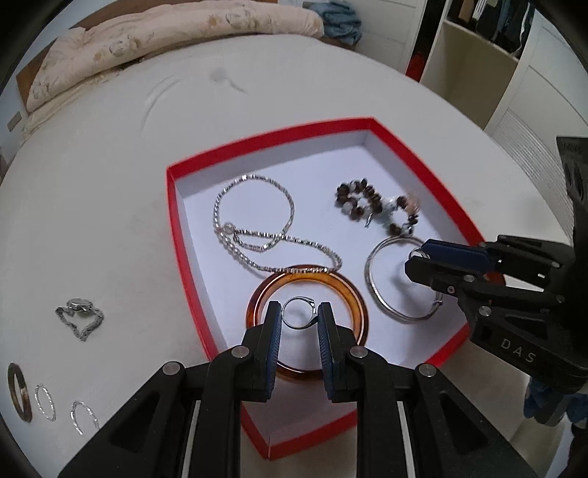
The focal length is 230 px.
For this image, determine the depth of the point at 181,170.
Roughly 15.1 centimetres from the viewpoint.

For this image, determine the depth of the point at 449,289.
Roughly 10.4 centimetres from the viewpoint.

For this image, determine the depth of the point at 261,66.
Roughly 38.0 centimetres from the viewpoint.

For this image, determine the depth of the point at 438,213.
Roughly 16.6 centimetres from the viewpoint.

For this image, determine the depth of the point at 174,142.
Roughly 21.8 centimetres from the viewpoint.

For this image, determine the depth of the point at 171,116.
Roughly 25.1 centimetres from the viewpoint.

